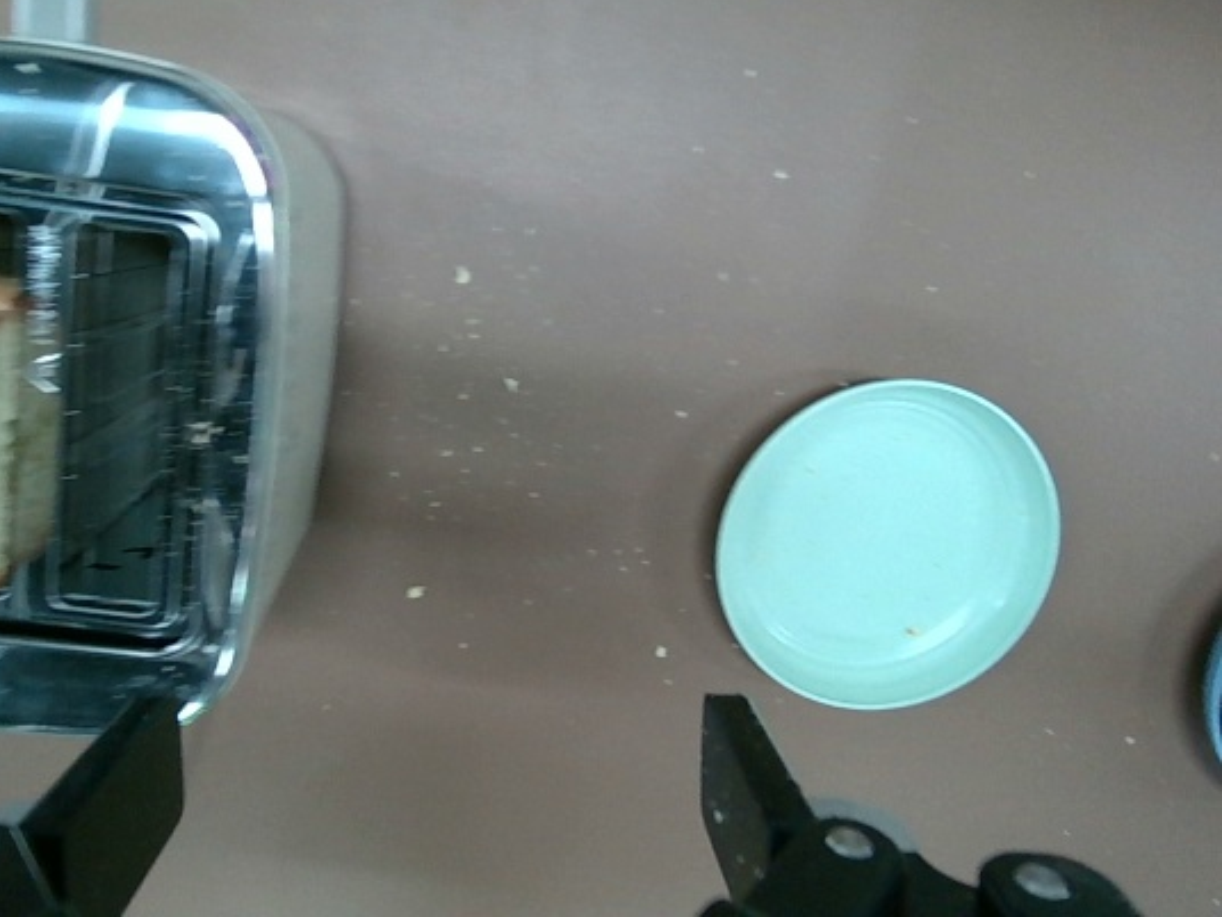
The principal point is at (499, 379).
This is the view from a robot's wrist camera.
### What would the coordinates of the toaster be in the camera's reference frame (x forward, y right, z down), in centimetres?
(29.1, -11.2, -5.4)

